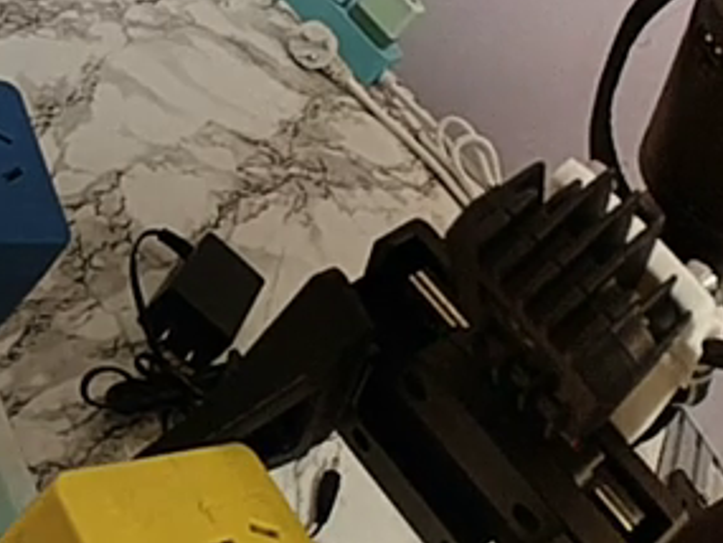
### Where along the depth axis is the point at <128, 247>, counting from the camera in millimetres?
365 millimeters from the camera.

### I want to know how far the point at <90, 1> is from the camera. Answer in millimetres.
It's 463 millimeters away.

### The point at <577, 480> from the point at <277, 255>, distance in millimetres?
Straight line: 285 millimeters.

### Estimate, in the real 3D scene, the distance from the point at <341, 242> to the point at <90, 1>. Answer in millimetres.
Close to 204 millimeters.

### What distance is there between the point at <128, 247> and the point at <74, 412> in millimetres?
Just about 96 millimeters.

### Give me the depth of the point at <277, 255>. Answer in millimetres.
446 millimeters from the camera.

